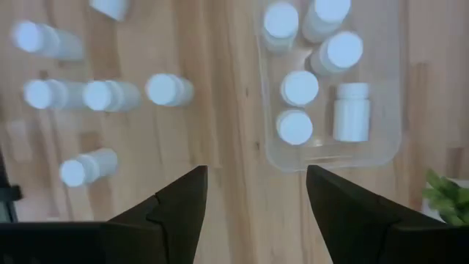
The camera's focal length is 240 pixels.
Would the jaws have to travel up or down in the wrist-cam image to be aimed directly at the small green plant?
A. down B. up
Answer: A. down
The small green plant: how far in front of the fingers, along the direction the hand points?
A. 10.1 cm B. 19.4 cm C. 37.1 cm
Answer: A. 10.1 cm
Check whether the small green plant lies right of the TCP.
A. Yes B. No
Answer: A. Yes
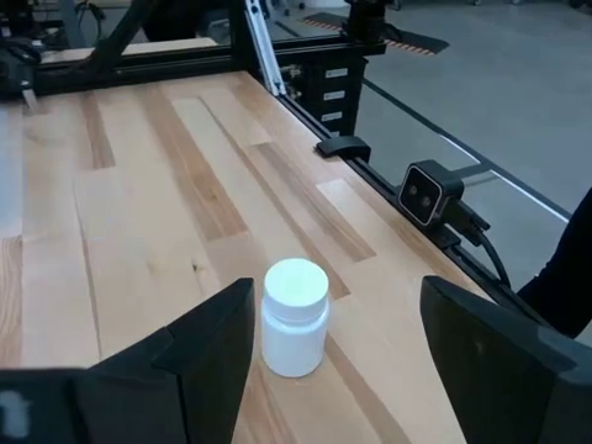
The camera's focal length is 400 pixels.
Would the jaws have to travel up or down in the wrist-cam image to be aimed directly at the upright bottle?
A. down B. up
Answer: A. down
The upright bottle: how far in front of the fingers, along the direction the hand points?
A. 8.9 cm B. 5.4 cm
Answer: A. 8.9 cm
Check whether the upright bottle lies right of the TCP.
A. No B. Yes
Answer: A. No
